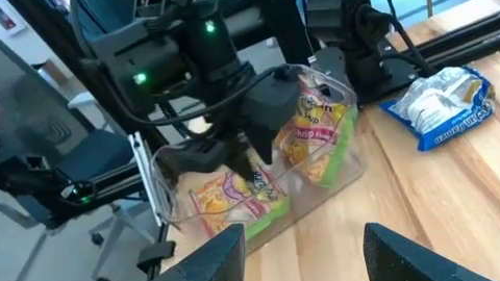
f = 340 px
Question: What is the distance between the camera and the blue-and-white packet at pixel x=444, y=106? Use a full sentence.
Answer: The camera is separated from the blue-and-white packet at pixel x=444, y=106 by 41.1 centimeters.

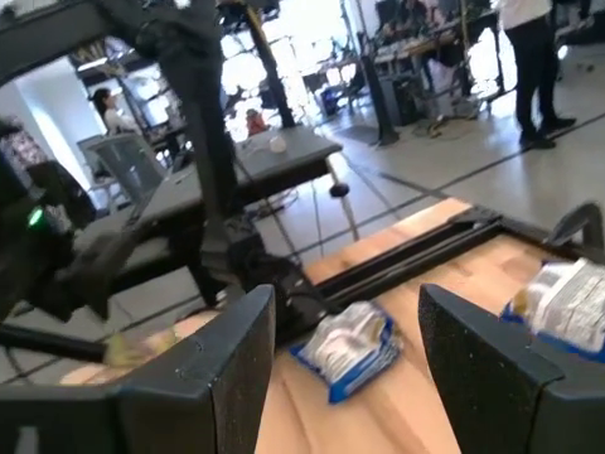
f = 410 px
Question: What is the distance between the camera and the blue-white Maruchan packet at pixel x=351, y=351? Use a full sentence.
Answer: The camera is separated from the blue-white Maruchan packet at pixel x=351, y=351 by 45.5 centimeters.

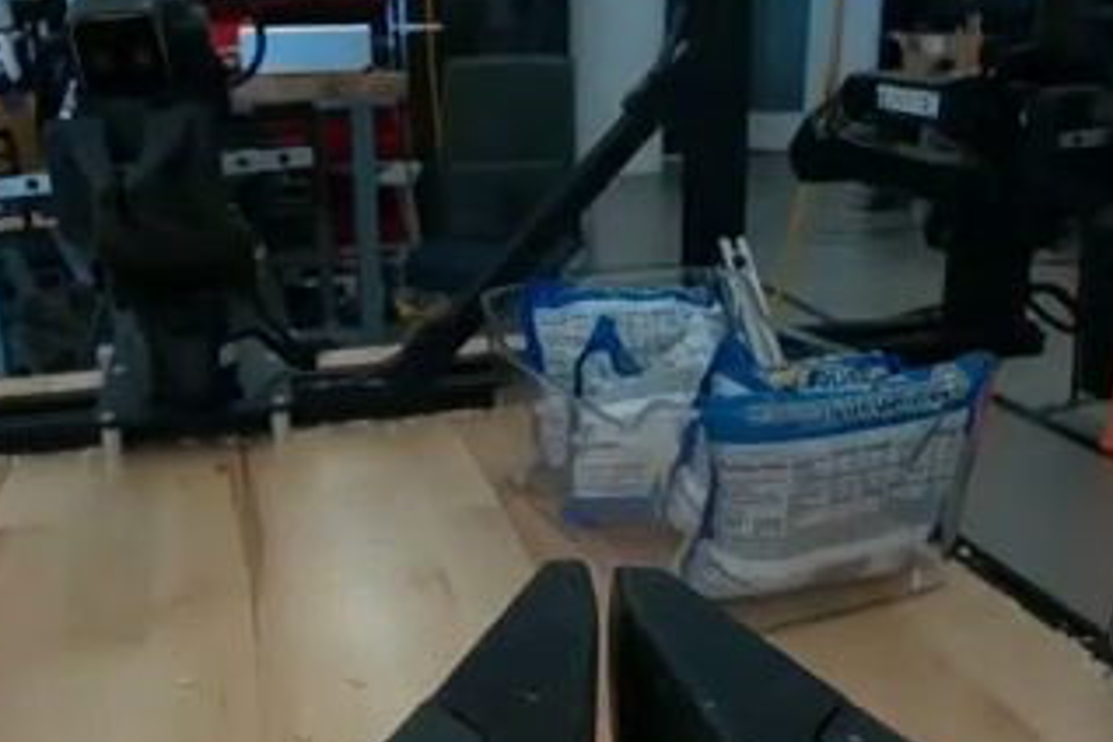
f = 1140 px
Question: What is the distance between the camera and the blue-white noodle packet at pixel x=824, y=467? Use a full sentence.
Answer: The camera is separated from the blue-white noodle packet at pixel x=824, y=467 by 50.8 centimeters.

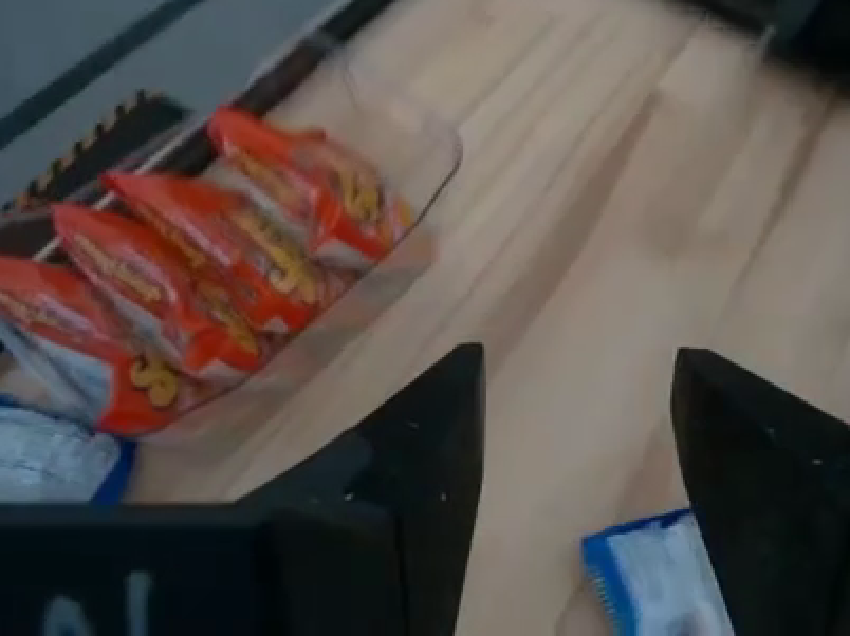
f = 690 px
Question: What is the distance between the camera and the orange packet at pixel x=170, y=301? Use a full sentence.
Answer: The camera is separated from the orange packet at pixel x=170, y=301 by 34.9 centimeters.

